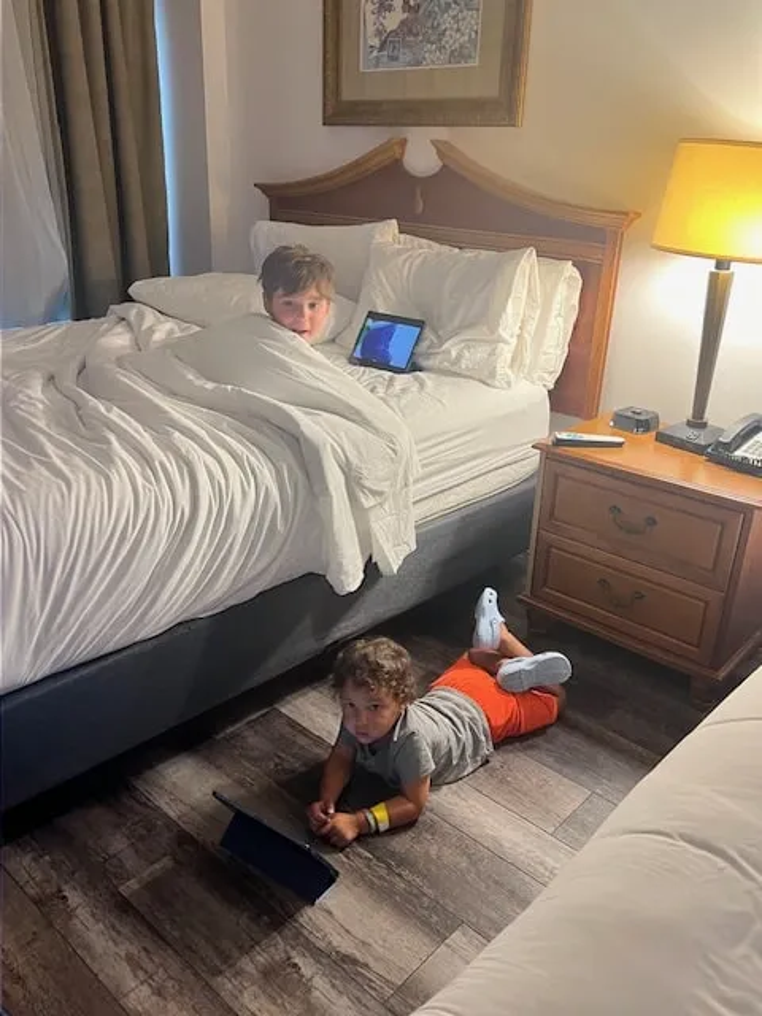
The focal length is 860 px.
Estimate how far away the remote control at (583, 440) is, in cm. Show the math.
Edges: (551, 438), (624, 444)
Real size across the line of sight ~ 18.7 cm
Apparent size = sqrt((624 - 551)**2 + (444 - 438)**2) = 73 px
Distance = focal length * real size / apparent size = 860 * 18.7 / 73 = 220.3 cm
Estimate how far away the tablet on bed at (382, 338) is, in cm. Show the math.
Edges: (356, 336), (416, 348)
Real size across the line of sight ~ 18.2 cm
Apparent size = sqrt((416 - 356)**2 + (348 - 336)**2) = 61 px
Distance = focal length * real size / apparent size = 860 * 18.2 / 61 = 256.6 cm
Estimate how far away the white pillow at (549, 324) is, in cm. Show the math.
Edges: (561, 260), (545, 390)
Real size across the line of sight ~ 38.4 cm
Apparent size = sqrt((561 - 545)**2 + (390 - 260)**2) = 131 px
Distance = focal length * real size / apparent size = 860 * 38.4 / 131 = 252.1 cm
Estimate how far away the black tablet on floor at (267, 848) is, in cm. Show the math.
Edges: (212, 795), (338, 873)
Real size across the line of sight ~ 26.3 cm
Apparent size = sqrt((338 - 212)**2 + (873 - 795)**2) = 148 px
Distance = focal length * real size / apparent size = 860 * 26.3 / 148 = 152.8 cm
